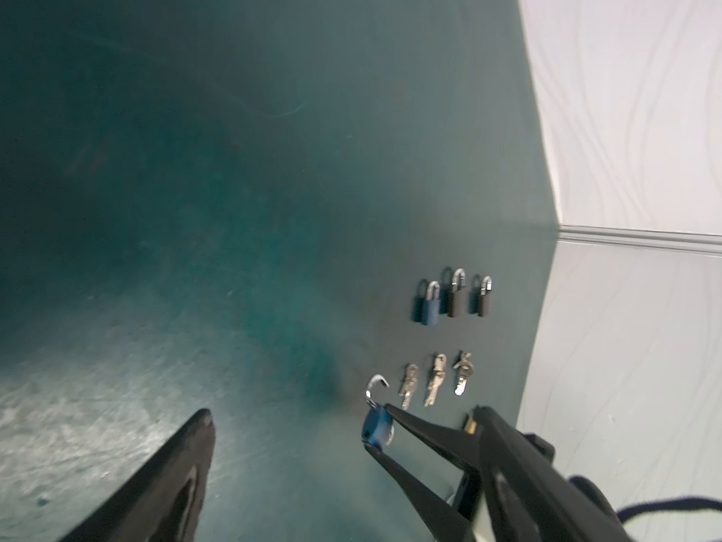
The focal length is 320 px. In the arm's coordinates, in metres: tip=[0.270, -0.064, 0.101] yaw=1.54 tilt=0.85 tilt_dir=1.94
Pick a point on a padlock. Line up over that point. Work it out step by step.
Padlock: pixel (456, 303)
Going straight down, the gripper lands at: (198, 333)
Offset right in the picture ≈ 0.282 m
Offset up in the picture ≈ -0.052 m (measured in the arm's xy plane; from this camera angle, the point appears above the landing spot)
Picture right, in the arm's axes = (cos(yaw), sin(yaw)) = (cos(1.54), sin(1.54)) = (0.031, 1.000)
Picture up, in the arm's axes = (-sin(yaw), cos(yaw)) = (-1.000, 0.031)
Move = offset right · picture right + offset up · picture up = 0.282 · (0.031, 1.000) + (-0.052) · (-1.000, 0.031) = (0.061, 0.280) m
New position = tip + move = (0.270, -0.064) + (0.061, 0.280) = (0.331, 0.216) m
Distance to move = √(0.061² + 0.280²) = 0.287 m
Lined up before the move (within 0.02 m)? 0.287 ≥ 0.02, so no
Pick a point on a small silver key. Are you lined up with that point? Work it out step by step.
Small silver key: pixel (437, 376)
Going straight down, the gripper lands at: (198, 333)
Offset right in the picture ≈ 0.258 m
Offset up in the picture ≈ -0.128 m
Picture right, in the arm's axes = (cos(yaw), sin(yaw)) = (cos(1.54), sin(1.54)) = (0.031, 1.000)
Picture up, in the arm's axes = (-sin(yaw), cos(yaw)) = (-1.000, 0.031)
Move = offset right · picture right + offset up · picture up = 0.258 · (0.031, 1.000) + (-0.128) · (-1.000, 0.031) = (0.136, 0.254) m
New position = tip + move = (0.270, -0.064) + (0.136, 0.254) = (0.406, 0.190) m
Distance to move = √(0.136² + 0.254²) = 0.288 m
Lined up (within 0.02 m)? 0.288 ≥ 0.02, so no
